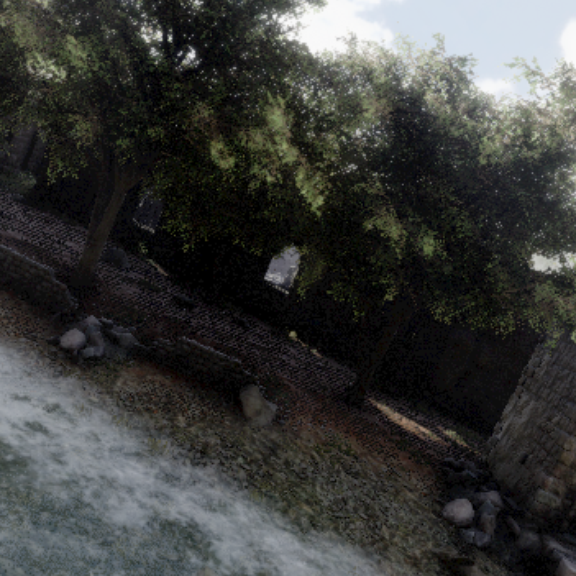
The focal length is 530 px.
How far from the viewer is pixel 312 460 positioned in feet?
44.0

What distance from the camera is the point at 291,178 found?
67.6 feet

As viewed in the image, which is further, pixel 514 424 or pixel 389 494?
pixel 514 424

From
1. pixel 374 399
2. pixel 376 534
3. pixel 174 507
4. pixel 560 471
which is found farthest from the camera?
pixel 374 399

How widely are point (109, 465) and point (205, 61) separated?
11395 mm

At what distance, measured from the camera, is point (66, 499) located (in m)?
8.96

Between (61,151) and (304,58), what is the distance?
943cm

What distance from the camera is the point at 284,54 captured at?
13942 millimetres

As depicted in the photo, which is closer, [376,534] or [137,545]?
[137,545]

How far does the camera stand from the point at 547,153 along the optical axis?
1421 centimetres

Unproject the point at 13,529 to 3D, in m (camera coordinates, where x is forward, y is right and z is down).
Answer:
(7.89, -4.21, 3.73)

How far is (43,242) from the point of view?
1926 cm

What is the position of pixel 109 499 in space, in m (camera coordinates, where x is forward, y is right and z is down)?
(9.37, -3.26, 3.89)

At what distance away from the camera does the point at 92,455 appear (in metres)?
10.2

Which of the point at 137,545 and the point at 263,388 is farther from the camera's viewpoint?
the point at 263,388

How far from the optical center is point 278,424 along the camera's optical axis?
46.8 feet

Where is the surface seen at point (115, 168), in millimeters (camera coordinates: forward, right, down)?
(15755, -5000, -3412)

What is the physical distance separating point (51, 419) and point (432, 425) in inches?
627

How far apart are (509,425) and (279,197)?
11.7 m

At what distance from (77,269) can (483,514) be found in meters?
13.7

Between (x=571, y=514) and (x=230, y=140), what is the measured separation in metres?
13.7

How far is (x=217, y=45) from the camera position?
1423 centimetres

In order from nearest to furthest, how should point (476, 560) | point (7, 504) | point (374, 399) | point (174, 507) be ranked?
1. point (7, 504)
2. point (174, 507)
3. point (476, 560)
4. point (374, 399)
